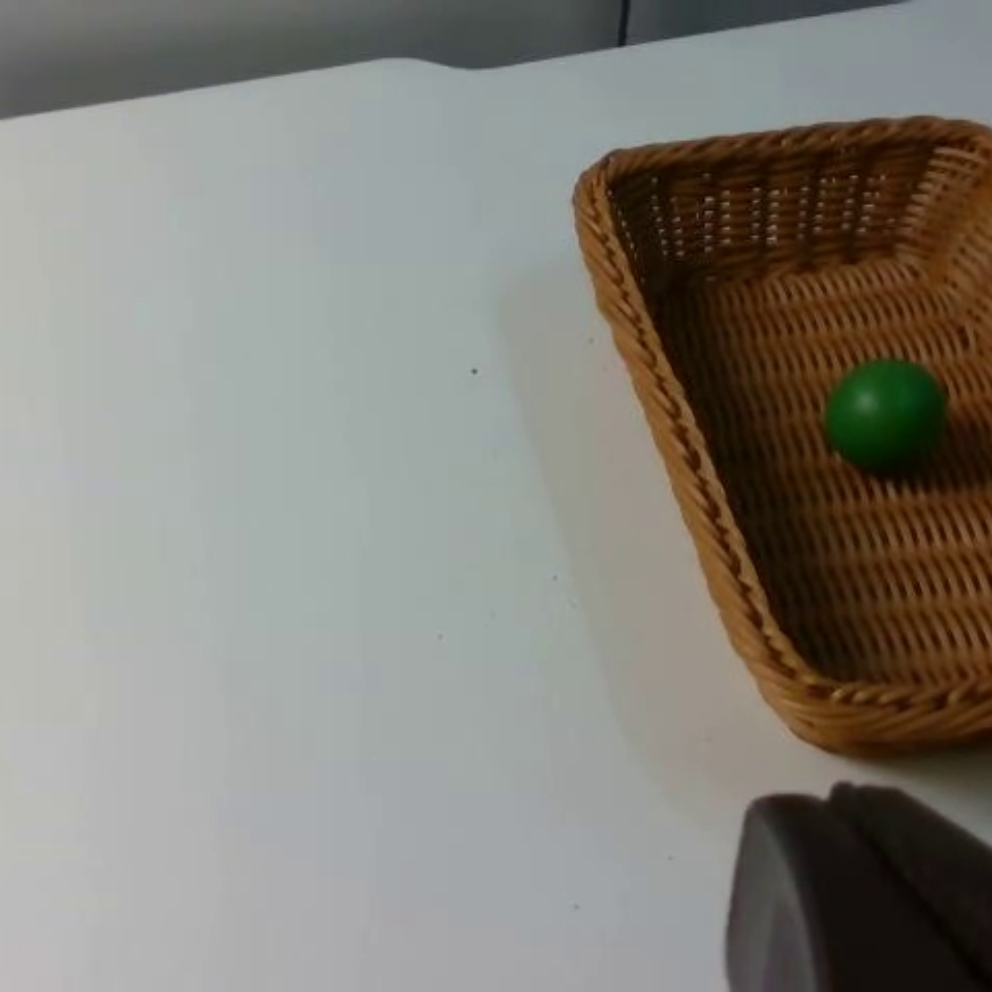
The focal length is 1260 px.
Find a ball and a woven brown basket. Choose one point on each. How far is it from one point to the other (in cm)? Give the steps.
Ball: at (887, 414), depth ~ 48.4 cm
Woven brown basket: at (662, 391), depth ~ 47.5 cm
Difference across the image ~ 8.7 cm
Depth difference = 48.4 - 47.5 = 0.9 cm
Straight-line distance = sqrt(difference across the image**2 + depth difference**2) = sqrt(8.7**2 + 0.9**2) = 8.7 cm
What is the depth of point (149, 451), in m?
0.55
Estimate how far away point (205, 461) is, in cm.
54.6
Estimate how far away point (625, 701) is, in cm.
45.4
